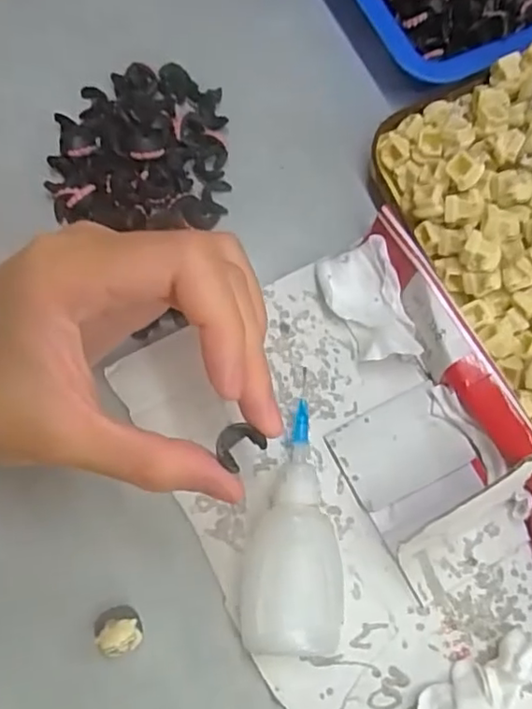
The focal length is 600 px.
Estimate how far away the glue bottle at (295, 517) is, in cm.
22.6
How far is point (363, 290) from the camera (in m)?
0.247
